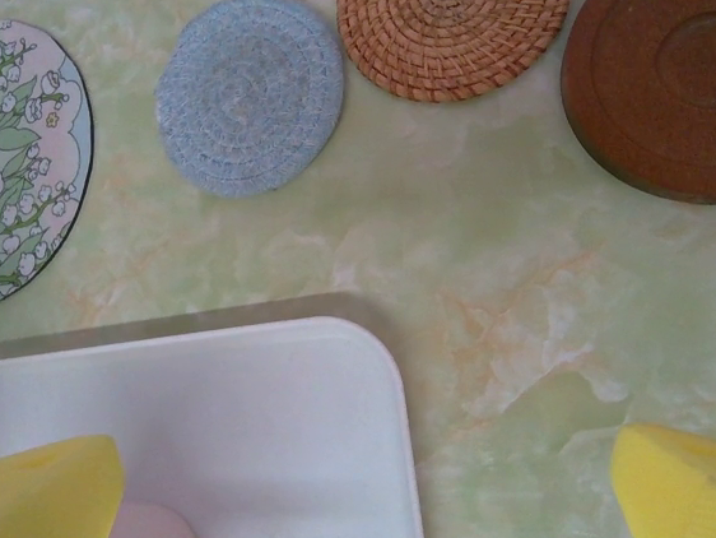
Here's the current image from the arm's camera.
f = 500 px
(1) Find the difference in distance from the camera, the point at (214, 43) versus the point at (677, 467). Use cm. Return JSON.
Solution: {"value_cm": 18.3}
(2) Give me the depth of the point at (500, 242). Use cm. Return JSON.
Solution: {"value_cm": 21.4}
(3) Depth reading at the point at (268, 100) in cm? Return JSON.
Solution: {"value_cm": 24.4}
